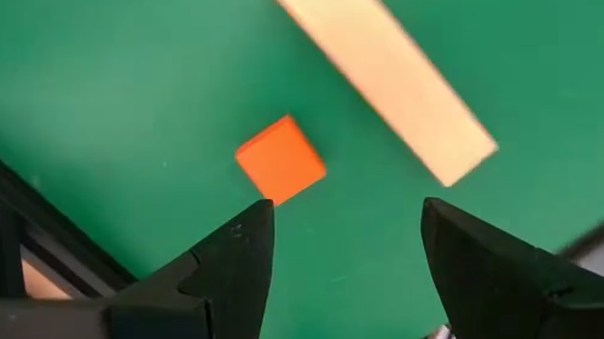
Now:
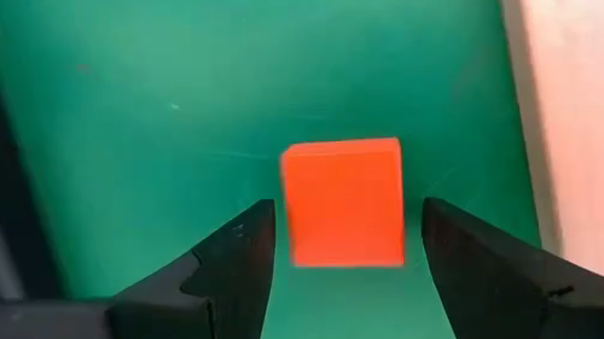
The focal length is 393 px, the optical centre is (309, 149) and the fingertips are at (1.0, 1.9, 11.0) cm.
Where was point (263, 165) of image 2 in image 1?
[230, 167]
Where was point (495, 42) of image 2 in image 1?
[307, 39]
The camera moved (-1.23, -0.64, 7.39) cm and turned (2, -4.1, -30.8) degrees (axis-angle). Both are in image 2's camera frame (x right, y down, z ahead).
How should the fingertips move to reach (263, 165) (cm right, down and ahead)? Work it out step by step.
Match in image 1: (230, 167)
Lens distortion: small
Without the rotation = (230, 167) rotated by (-2, 4.1, 30.8) degrees = (256, 145)
Shift in y = 145 - 165 = -20 px
Pixels from centre = 145 - 149 = -4 px
Depth = (focal length · move down - pixels from centre · move ahead) / shift = (393 · (-0.64) - (-4) · 7.39) / (-20) = (-251.52 - (-29.56)) / (-20) = -221.96 / (-20) = 11.1 cm
Right of the camera = (x - centre x) · depth / focal length = (263 - 309) · 11.1 / 393 = -1.3 cm
Down from the camera = (y - centre y) · depth / focal length = (165 - 149) · 11.1 / 393 = 0.5 cm
Offset = (right, down, depth) - fingertips = (-1.3, 0.5, 11.1) - (1.0, 1.9, 11.0) = (-2.3, -1.4, 0.1) cm
Between the fingers? maybe
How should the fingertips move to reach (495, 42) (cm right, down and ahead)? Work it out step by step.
Match in image 1: (307, 39)
Lens distortion: small
Without the rotation = (307, 39) rotated by (-2, 4.1, 30.8) degrees = (387, 74)
Shift in x = 387 - 495 = -108 px
Pixels from centre = 387 - 309 = 78 px
Depth = (focal length · move right - pixels from centre · move ahead) / shift = (393 · (-1.23) - 78 · 7.39) / (-108) = (-483.39 - 576.42) / (-108) = -1059.81 / (-108) = 9.8 cm
Right of the camera = (x - centre x) · depth / focal length = (495 - 309) · 9.8 / 393 = 4.6 cm
Down from the camera = (y - centre y) · depth / focal length = (42 - 149) · 9.8 / 393 = -2.7 cm
Offset = (right, down, depth) - fingertips = (4.6, -2.7, 9.8) - (1.0, 1.9, 11.0) = (3.6, -4.6, -1.2) cm
Between the fingers? no
